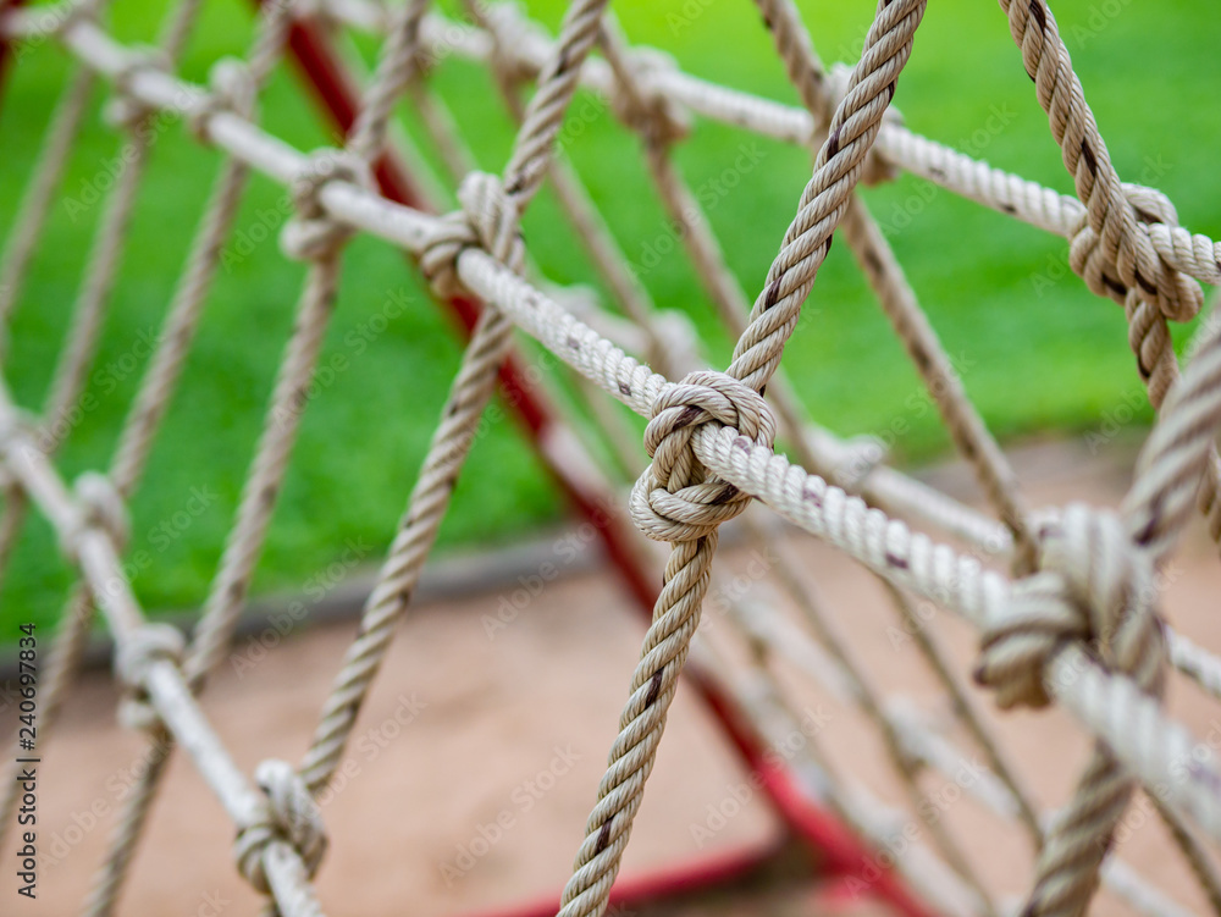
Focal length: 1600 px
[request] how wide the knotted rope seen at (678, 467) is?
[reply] About 0.047 m
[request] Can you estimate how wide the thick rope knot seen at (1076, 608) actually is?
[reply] About 0.053 m
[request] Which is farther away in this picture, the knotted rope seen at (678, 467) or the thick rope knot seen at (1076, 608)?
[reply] The knotted rope
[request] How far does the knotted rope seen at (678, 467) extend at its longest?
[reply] About 0.070 m
